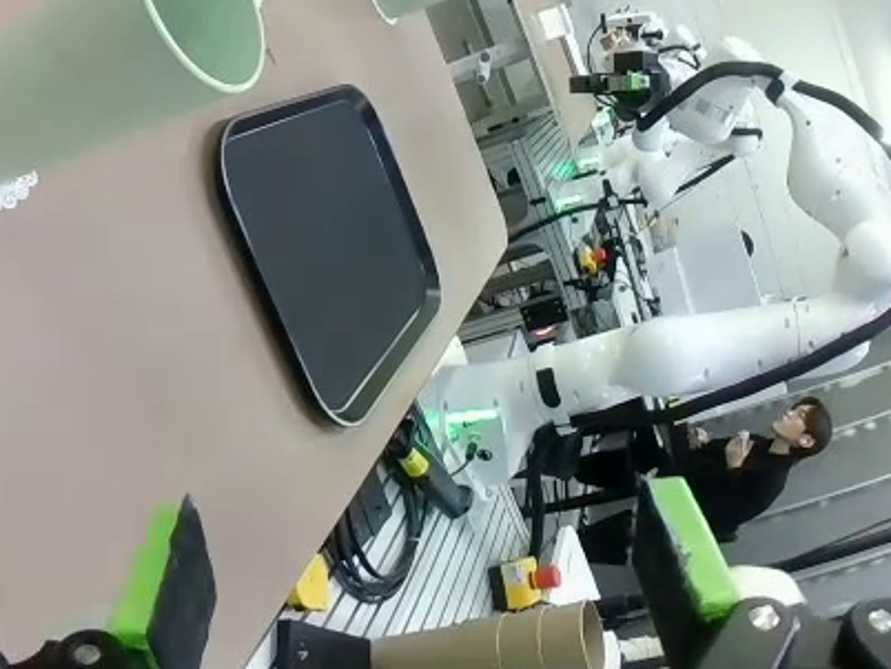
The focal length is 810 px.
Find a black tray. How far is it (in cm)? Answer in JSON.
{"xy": [329, 231], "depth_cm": 71.0}
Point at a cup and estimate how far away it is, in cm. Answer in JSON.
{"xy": [151, 36], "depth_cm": 28.5}
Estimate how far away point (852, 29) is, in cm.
443.3
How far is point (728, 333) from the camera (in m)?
1.017
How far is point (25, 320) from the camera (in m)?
0.377
